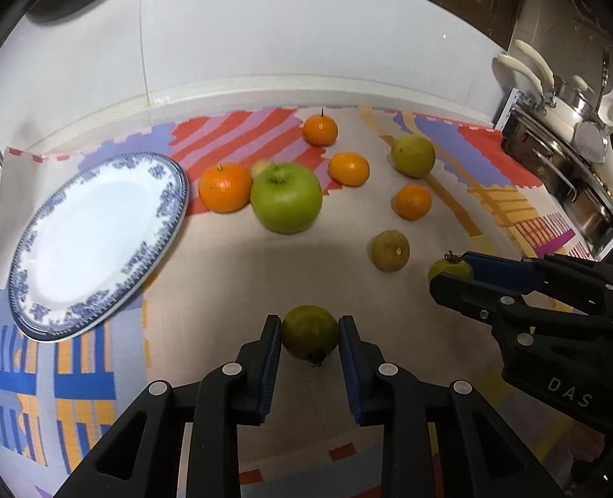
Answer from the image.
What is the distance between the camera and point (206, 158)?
It's 23.9 cm away.
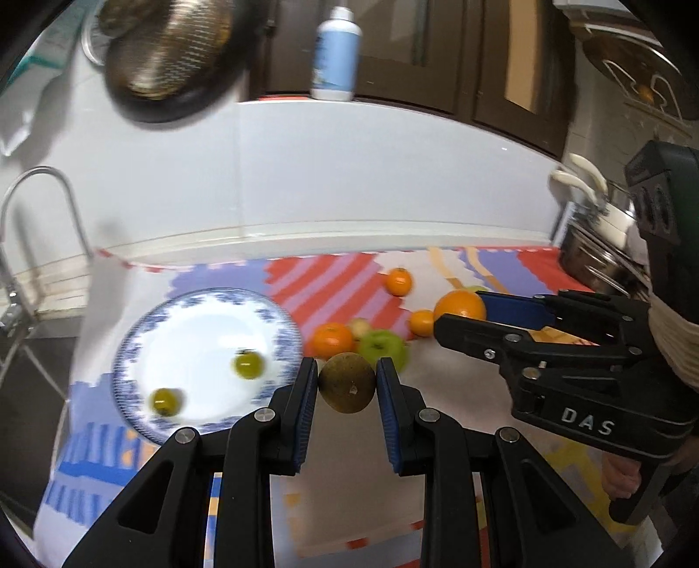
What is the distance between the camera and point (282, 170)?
It's 33.8 cm away.
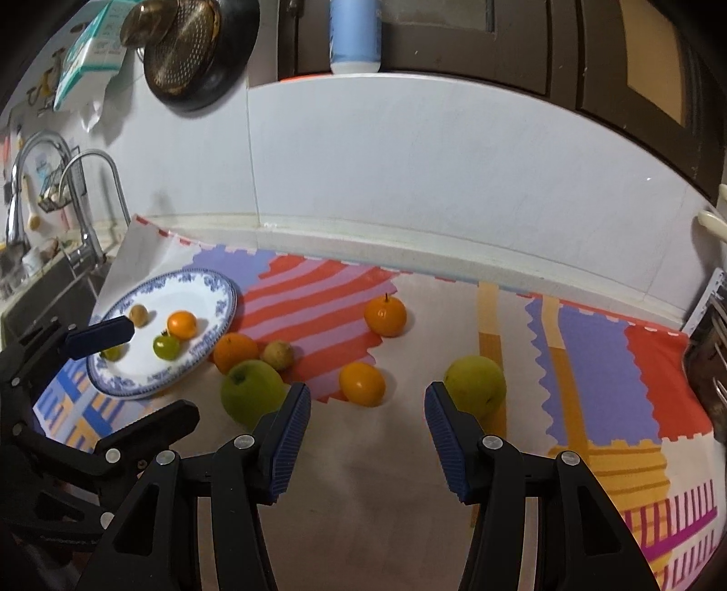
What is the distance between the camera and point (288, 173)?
It's 31.6 cm away.
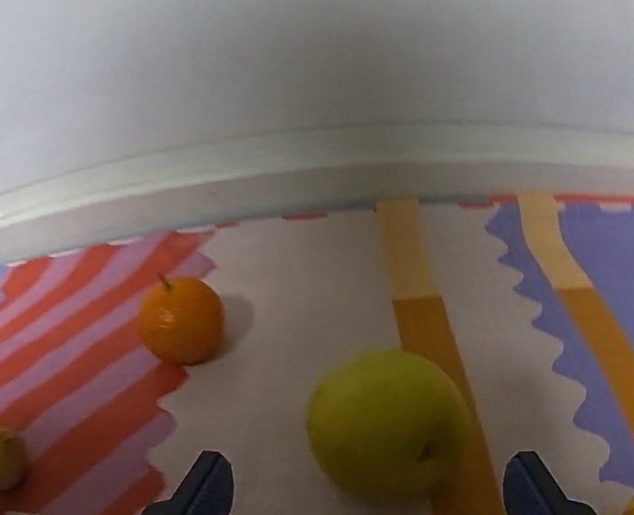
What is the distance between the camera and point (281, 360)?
It's 19.7 cm away.
